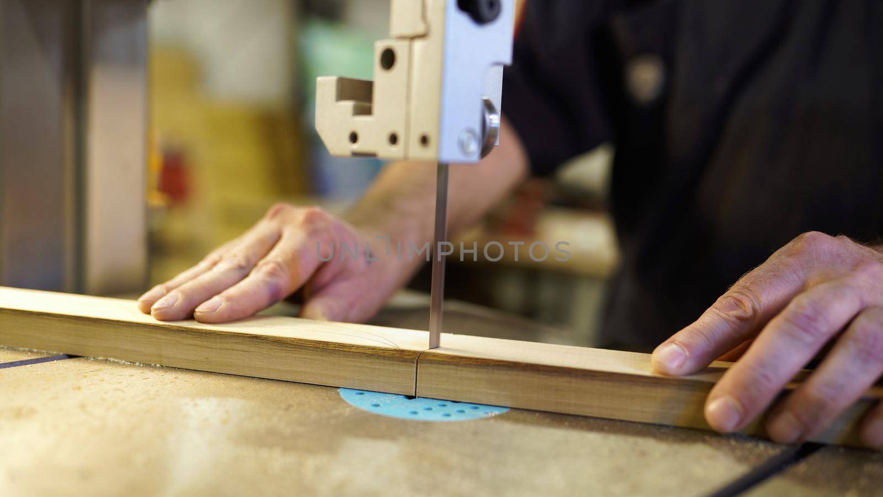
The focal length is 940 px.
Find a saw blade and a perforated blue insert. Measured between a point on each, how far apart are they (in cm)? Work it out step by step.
Saw blade: pixel (438, 255), depth ~ 56.2 cm
Perforated blue insert: pixel (418, 406), depth ~ 53.8 cm
Difference in the image plane ~ 8.6 cm
Depth difference = 56.2 - 53.8 = 2.4 cm
Straight-line distance = sqrt(difference in the image plane**2 + depth difference**2) = sqrt(8.6**2 + 2.4**2) = 8.9 cm
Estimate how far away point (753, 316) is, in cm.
53.1
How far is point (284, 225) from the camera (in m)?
0.720
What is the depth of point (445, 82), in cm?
48.6
